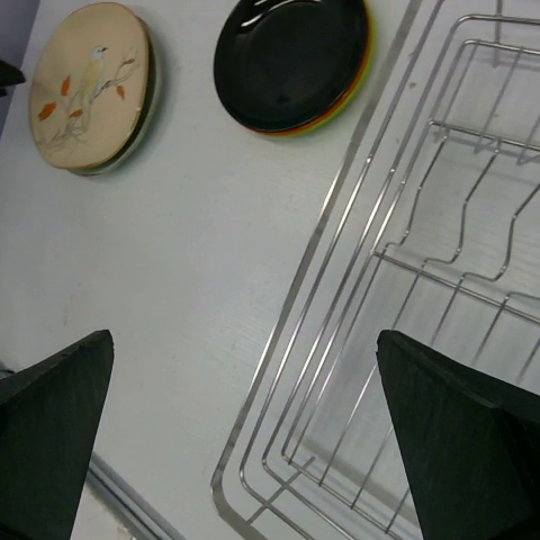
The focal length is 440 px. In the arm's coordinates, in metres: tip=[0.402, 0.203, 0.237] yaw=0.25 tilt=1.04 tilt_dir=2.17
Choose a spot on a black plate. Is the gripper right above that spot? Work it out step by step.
Black plate: pixel (289, 55)
Where the gripper would land: (396, 327)
Gap right in the picture ≈ -0.078 m
Gap up in the picture ≈ 0.249 m
Picture right, in the arm's axes = (cos(yaw), sin(yaw)) = (cos(0.25), sin(0.25)) = (0.969, 0.247)
Picture up, in the arm's axes = (-sin(yaw), cos(yaw)) = (-0.247, 0.969)
Move = gap right × picture right + gap up × picture up = -0.078 × (0.969, 0.247) + 0.249 × (-0.247, 0.969) = (-0.137, 0.222) m
Target = tip + move = (0.402, 0.203) + (-0.137, 0.222) = (0.265, 0.425) m
Distance to move = √((-0.137)² + 0.222²) = 0.261 m
Lined up (within 0.02 m)? 0.261 ≥ 0.02, so no
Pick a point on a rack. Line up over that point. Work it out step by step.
Rack: pixel (461, 244)
Where the gripper would land: (396, 327)
Gap right in the picture ≈ 0.053 m
Gap up in the picture ≈ 0.063 m
Picture right, in the arm's axes = (cos(yaw), sin(yaw)) = (cos(0.25), sin(0.25)) = (0.969, 0.247)
Picture up, in the arm's axes = (-sin(yaw), cos(yaw)) = (-0.247, 0.969)
Move = gap right × picture right + gap up × picture up = 0.053 × (0.969, 0.247) + 0.063 × (-0.247, 0.969) = (0.036, 0.074) m
Target = tip + move = (0.402, 0.203) + (0.036, 0.074) = (0.438, 0.277) m
Distance to move = √(0.036² + 0.074²) = 0.082 m
Lined up before the move (within 0.02 m)? 0.082 ≥ 0.02, so no
